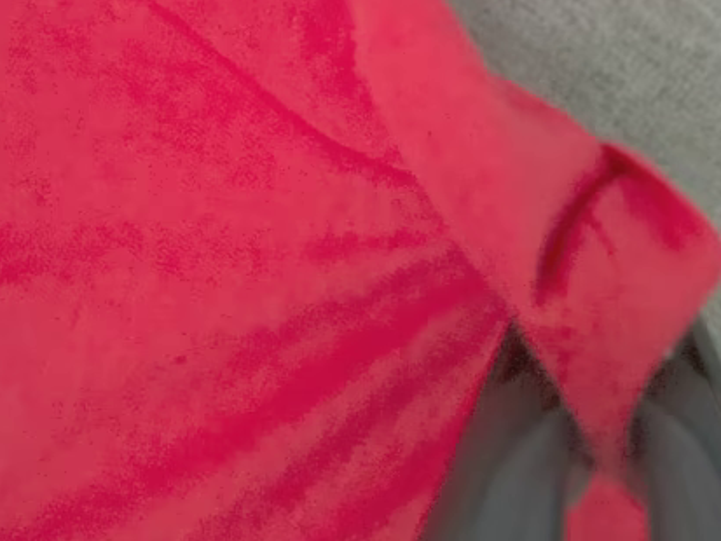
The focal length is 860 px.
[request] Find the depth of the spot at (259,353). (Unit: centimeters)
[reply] ~13.6 cm.
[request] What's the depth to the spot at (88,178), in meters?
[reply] ~0.137 m.
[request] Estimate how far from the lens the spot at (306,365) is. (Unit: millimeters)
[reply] ~135 mm.
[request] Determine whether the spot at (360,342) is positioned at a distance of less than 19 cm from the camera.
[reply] Yes.
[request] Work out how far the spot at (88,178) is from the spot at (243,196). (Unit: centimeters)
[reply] ~2.2 cm.
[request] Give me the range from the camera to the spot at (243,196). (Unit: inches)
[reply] ~5.3 in.
